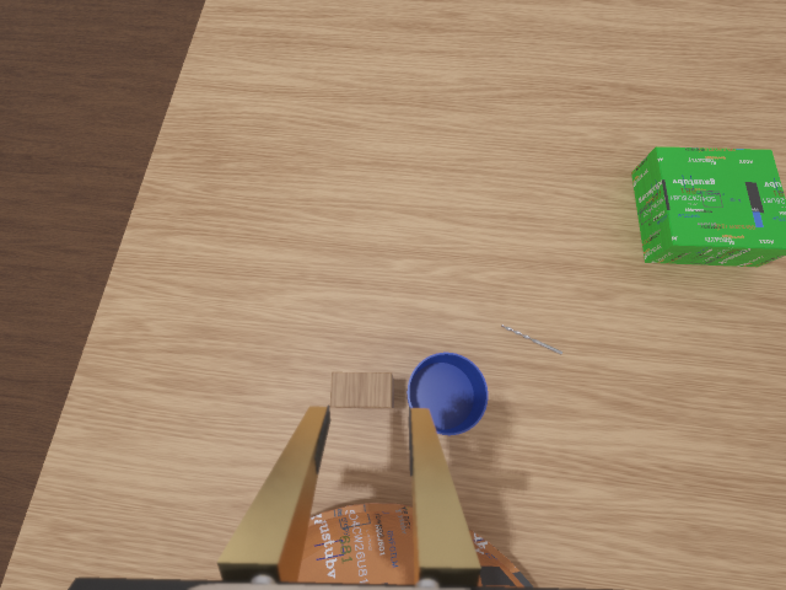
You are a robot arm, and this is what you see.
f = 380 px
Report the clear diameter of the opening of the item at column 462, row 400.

5.3 cm

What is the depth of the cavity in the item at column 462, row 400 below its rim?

4.8 cm

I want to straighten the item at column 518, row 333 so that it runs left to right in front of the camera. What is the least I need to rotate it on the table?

27°

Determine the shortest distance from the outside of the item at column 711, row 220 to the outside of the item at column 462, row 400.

19.6 cm

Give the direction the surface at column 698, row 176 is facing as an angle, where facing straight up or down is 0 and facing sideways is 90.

0°

